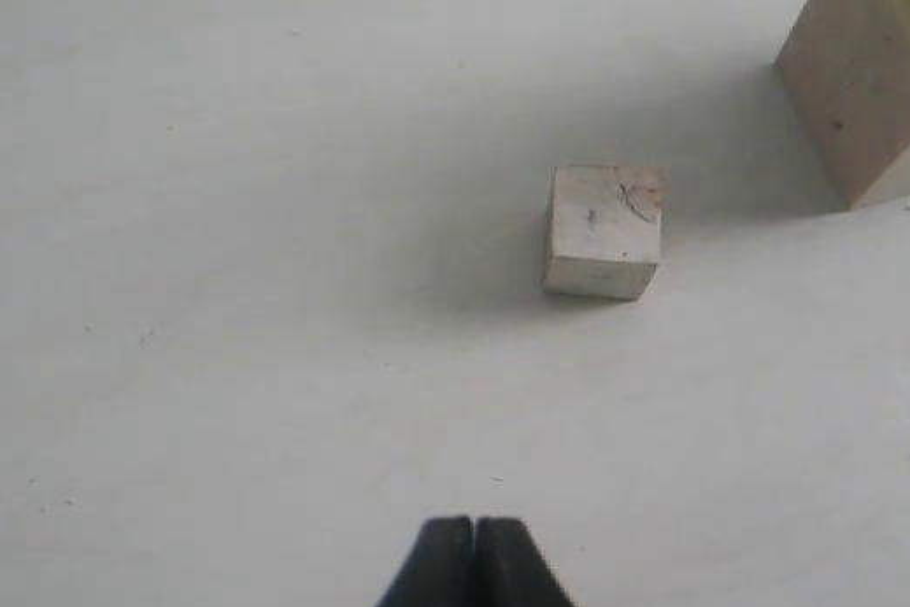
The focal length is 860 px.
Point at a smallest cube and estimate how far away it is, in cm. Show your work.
Pixel: (602, 232)
Edges: (600, 297), (606, 165)
Size in pixels = sqrt((606 - 600)**2 + (297 - 165)**2) = 132 px
Real size ~ 5.1 cm
Depth = focal length * real size / size in pixels = 860 * 5.1 / 132 = 33.2 cm
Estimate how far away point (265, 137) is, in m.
0.376
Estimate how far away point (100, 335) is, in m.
0.347
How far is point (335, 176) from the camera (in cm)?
37.0
